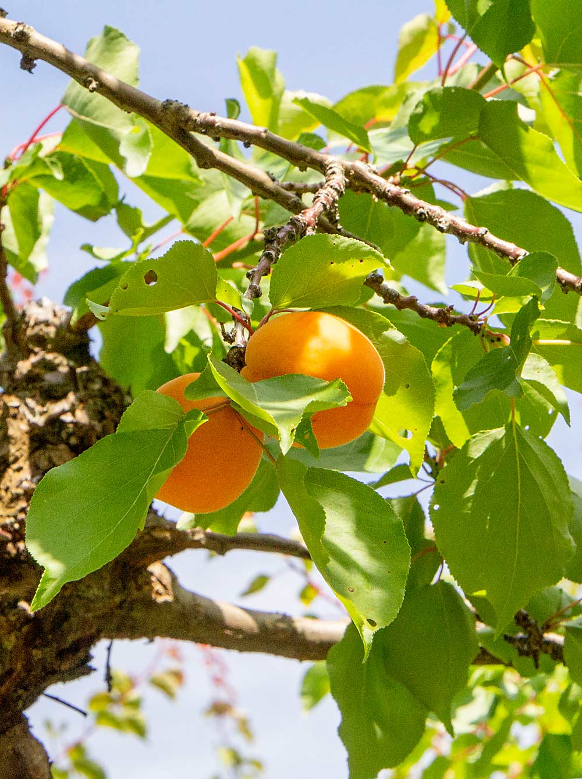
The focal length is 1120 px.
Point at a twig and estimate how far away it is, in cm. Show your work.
Position in the image: (299, 224)
Edge pixels: (245, 296), (343, 168)
Span in the image = √((343 - 245)² + (296 - 168)²) = 161 px
Actual span ≈ 5.4 cm
Depth = focal length · actual span / span in the image = 1120 · 5.4 / 161 = 37.6 cm
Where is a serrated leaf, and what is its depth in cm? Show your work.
Position in the image: (103, 494)
Edge pixels: (31, 608), (176, 402)
Span in the image = √((176 - 31)² + (608 - 402)²) = 252 px
Actual span ≈ 7.2 cm
Depth = focal length · actual span / span in the image = 1120 · 7.2 / 252 = 32.0 cm
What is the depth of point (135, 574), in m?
0.56
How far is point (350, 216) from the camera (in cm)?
50.8
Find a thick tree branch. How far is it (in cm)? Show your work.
Position in the image: (216, 621)
Edge pixels: (108, 616), (335, 642)
Span in the image = √((335 - 108)² + (642 - 616)²) = 228 px
Actual span ≈ 11.8 cm
Depth = focal length · actual span / span in the image = 1120 · 11.8 / 228 = 58.0 cm
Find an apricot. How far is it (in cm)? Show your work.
Position in the image: (325, 362)
Edge pixels: (267, 322), (373, 412)
Span in the image = √((373 - 267)² + (412 - 322)²) = 139 px
Actual span ≈ 4.2 cm
Depth = focal length · actual span / span in the image = 1120 · 4.2 / 139 = 33.8 cm
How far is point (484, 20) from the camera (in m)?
0.46
